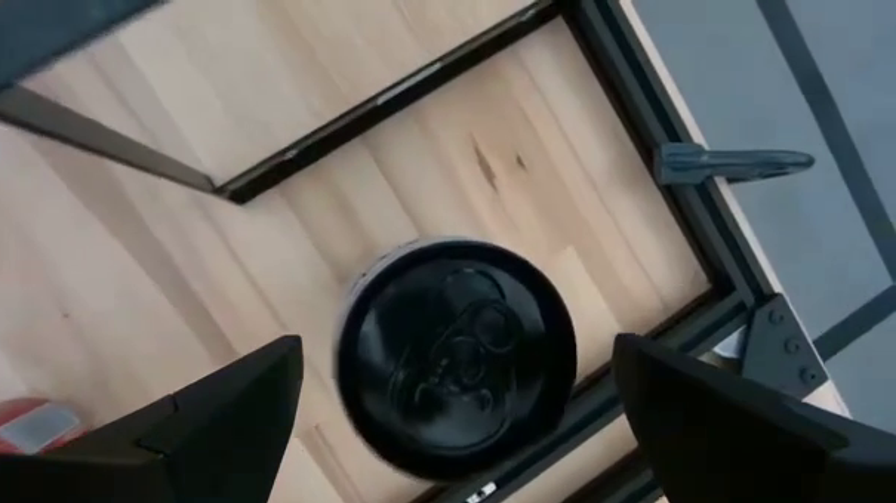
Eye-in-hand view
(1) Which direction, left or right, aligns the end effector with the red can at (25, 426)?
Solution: The side of the gripper that the red can at (25, 426) is on is the left.
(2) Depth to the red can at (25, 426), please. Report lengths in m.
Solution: The red can at (25, 426) has a depth from the camera of 0.211 metres.
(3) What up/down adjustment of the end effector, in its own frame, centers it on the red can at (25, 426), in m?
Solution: According to the wrist camera, the red can at (25, 426) sits relative to the claw's center line at 0.084 metres down.
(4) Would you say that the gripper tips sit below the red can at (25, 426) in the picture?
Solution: No.
